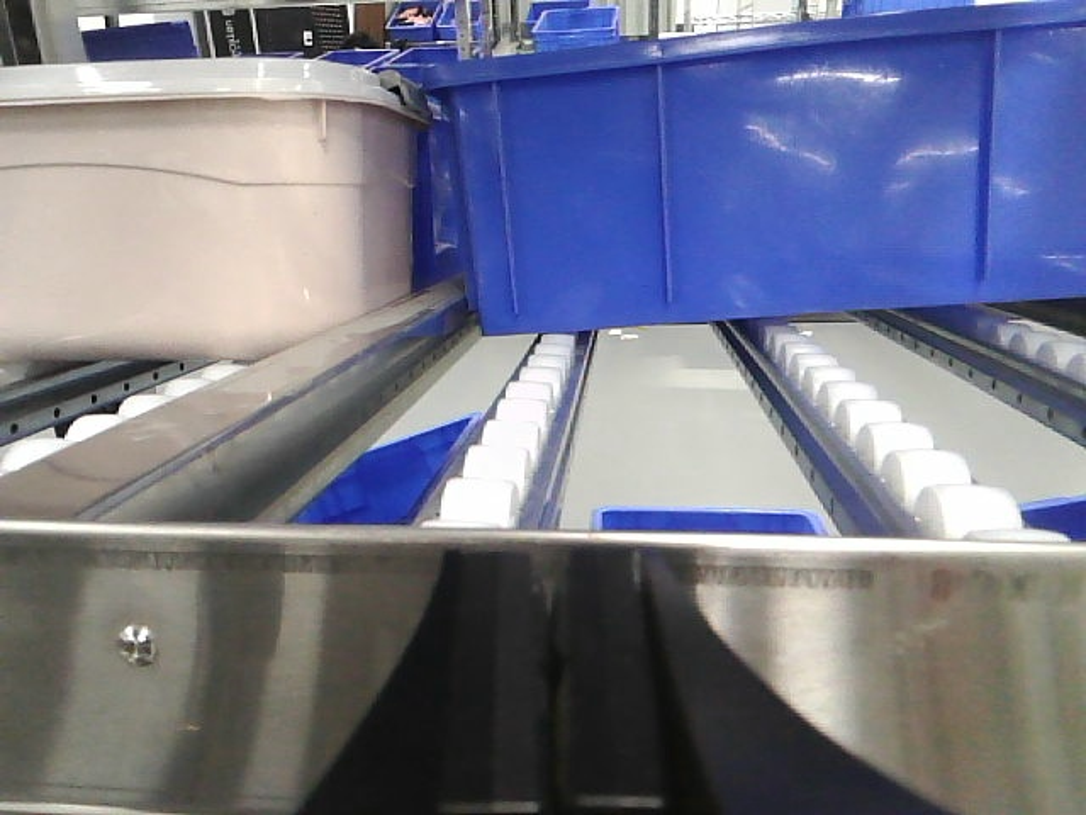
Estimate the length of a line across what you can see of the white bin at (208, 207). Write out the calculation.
Actual span ≈ 15.0 cm
Endpoints: (208, 60), (208, 355)
Span in pixels = 355 - 60 = 295 px
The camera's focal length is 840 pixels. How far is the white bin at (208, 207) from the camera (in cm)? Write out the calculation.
Distance = focal length × actual span / span in pixels = 840 × 15.0 / 295 = 42.7 cm
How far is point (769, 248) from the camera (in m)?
0.523
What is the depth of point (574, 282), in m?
0.537
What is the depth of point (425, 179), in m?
0.573
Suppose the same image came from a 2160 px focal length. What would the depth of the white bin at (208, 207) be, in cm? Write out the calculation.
Distance = focal length × actual span / span in pixels = 2160 × 15.0 / 295 = 109.8 cm
